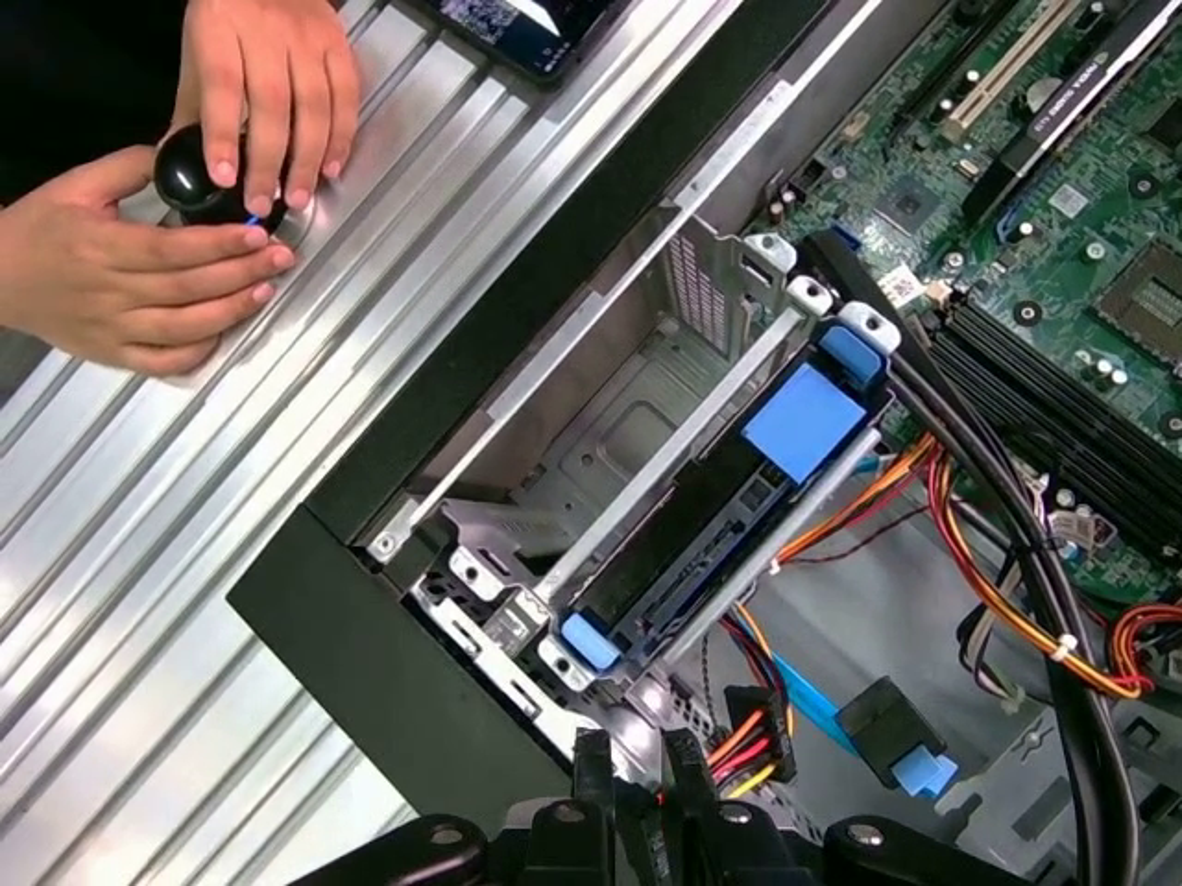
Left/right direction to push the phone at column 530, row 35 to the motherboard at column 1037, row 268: right.
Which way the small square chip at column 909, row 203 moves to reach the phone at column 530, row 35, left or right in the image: left.
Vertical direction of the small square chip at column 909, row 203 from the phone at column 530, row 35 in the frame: down
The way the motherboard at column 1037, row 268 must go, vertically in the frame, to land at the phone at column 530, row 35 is up.
